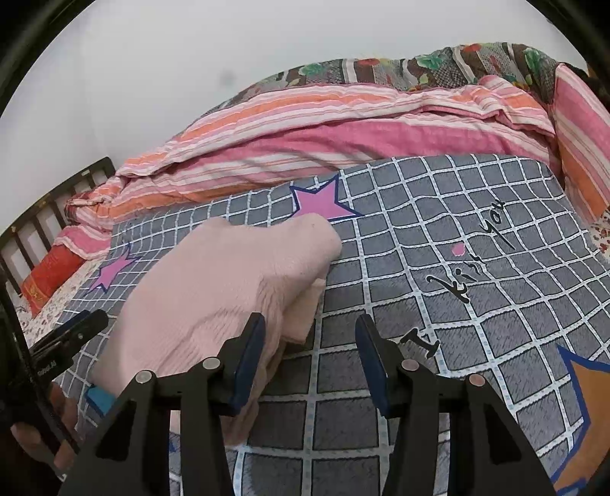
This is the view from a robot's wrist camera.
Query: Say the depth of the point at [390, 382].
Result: The image puts the point at [390, 382] at a depth of 7 cm.
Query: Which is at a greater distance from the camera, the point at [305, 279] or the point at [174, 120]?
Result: As for the point at [305, 279] and the point at [174, 120], the farther away is the point at [174, 120].
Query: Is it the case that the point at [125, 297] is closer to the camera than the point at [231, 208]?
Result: yes
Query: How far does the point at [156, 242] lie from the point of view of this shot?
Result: The depth of the point at [156, 242] is 43 cm.
